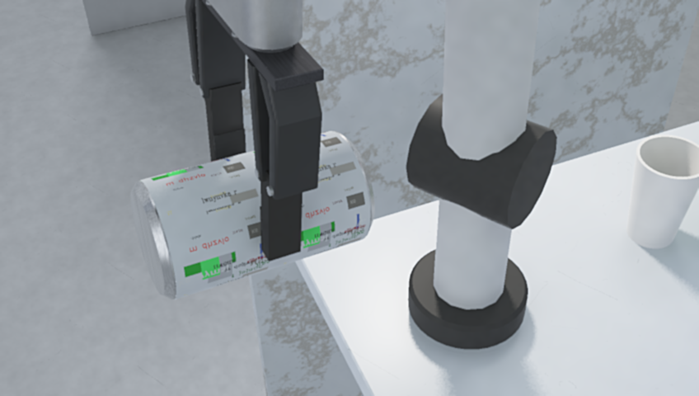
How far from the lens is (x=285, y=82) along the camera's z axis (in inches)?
13.61

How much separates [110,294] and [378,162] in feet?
3.533

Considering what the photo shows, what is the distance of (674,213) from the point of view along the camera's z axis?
88.4 centimetres

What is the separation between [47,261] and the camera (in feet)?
6.989

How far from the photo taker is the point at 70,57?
2.867m

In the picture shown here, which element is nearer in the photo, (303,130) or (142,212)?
(303,130)

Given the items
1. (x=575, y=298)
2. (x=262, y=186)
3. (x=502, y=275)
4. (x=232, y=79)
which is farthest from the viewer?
(x=575, y=298)

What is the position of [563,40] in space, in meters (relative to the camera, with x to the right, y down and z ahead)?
(0.311, -0.229, 1.212)

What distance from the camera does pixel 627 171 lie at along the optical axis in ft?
3.371

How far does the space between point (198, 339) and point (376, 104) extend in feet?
3.237

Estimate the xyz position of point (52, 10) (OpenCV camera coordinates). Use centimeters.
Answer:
(-111.4, -70.3, 311.9)

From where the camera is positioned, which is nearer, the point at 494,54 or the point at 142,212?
the point at 142,212

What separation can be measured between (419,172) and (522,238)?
0.263 meters

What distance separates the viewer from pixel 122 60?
284.4 centimetres

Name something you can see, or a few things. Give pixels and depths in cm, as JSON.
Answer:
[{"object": "can", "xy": [222, 218], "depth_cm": 42.4}]

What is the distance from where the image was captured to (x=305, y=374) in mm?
1467

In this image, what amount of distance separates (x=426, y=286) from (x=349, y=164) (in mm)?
412

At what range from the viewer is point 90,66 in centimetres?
282.1
